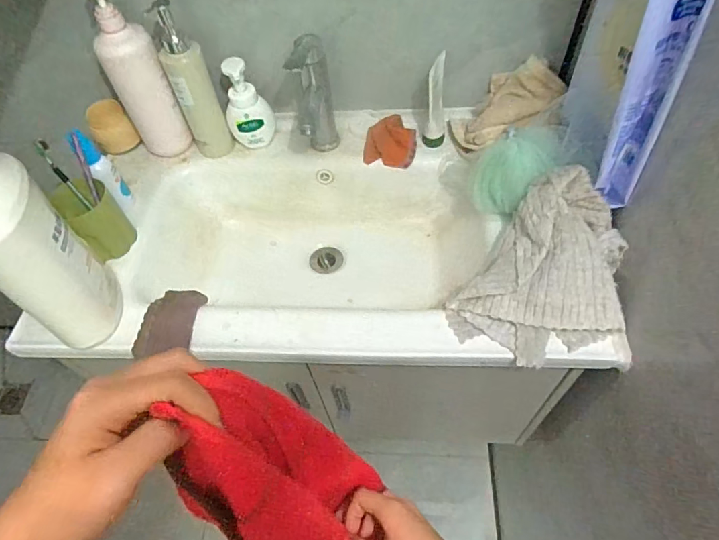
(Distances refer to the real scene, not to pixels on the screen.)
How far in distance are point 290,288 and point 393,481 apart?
2.432 feet

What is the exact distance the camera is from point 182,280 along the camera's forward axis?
2.451ft

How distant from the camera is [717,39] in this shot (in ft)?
1.385

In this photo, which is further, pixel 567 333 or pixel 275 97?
pixel 275 97

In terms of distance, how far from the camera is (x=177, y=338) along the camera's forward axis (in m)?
0.621

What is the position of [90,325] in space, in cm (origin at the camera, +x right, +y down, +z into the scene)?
(-34.9, 7.3, 59.3)

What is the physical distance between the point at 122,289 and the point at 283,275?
0.261m

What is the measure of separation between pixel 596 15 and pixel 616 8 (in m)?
0.032

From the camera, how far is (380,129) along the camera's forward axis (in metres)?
0.790

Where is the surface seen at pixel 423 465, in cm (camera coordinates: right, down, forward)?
(17.9, 54.3, 125.7)

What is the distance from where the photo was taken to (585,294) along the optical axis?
550 mm

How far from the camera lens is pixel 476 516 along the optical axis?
1.182 m

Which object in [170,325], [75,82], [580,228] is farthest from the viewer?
[75,82]

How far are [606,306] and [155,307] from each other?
1.927 ft

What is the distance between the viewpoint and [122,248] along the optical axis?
0.702 metres

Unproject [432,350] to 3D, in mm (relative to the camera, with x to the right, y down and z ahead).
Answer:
(94, 104, 585)

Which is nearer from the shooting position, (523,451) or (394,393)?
(523,451)

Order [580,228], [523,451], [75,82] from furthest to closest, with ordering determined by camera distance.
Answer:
[523,451] → [75,82] → [580,228]

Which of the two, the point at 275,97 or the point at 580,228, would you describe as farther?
the point at 275,97

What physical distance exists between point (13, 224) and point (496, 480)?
1.178 meters

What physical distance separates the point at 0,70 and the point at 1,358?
49.9 centimetres

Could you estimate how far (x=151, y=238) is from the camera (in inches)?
29.39

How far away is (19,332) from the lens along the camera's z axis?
645 millimetres
